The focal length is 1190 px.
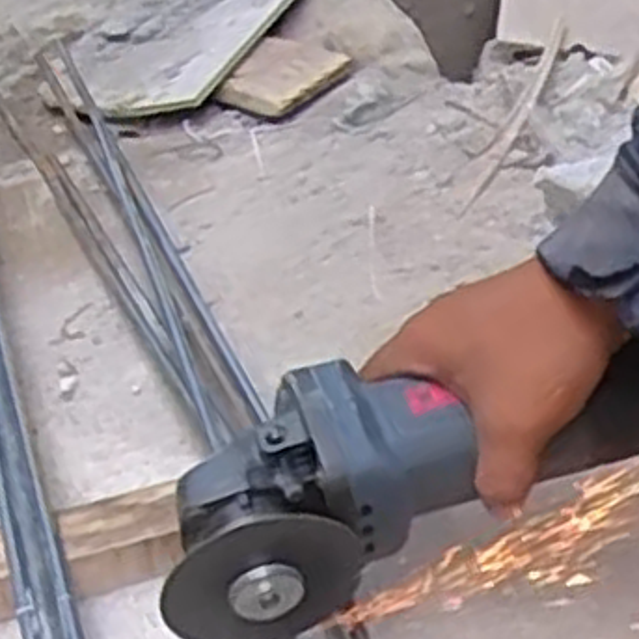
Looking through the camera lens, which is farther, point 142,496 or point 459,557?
point 142,496

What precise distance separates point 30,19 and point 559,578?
855mm

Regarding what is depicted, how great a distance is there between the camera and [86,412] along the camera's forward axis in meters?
0.666

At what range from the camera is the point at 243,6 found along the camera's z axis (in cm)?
102.2

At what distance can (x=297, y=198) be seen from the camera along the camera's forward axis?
33.07 inches

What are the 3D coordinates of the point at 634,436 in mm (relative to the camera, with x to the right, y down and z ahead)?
(134, 50, 520)

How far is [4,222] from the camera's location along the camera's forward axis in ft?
2.697

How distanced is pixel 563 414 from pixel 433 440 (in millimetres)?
53

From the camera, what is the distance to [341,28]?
98.2 cm

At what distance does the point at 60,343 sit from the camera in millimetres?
720

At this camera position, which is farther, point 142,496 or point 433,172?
point 433,172

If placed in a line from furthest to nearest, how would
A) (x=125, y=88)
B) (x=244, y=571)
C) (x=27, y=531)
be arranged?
(x=125, y=88) > (x=27, y=531) > (x=244, y=571)

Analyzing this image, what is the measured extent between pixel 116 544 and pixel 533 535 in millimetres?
188

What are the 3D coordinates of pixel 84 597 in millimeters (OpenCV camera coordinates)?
(-110, 129, 559)

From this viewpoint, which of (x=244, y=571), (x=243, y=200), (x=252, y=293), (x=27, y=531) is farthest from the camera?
(x=243, y=200)

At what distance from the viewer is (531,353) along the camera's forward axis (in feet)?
1.570

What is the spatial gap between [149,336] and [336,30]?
39.7cm

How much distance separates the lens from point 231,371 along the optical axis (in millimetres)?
651

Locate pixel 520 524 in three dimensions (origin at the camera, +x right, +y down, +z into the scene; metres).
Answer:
(0.084, 0.086, 0.511)

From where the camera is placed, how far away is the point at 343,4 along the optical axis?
1012 mm

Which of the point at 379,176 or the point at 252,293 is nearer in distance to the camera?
the point at 252,293

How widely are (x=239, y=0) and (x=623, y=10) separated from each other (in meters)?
0.333

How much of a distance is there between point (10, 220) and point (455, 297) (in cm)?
42.0
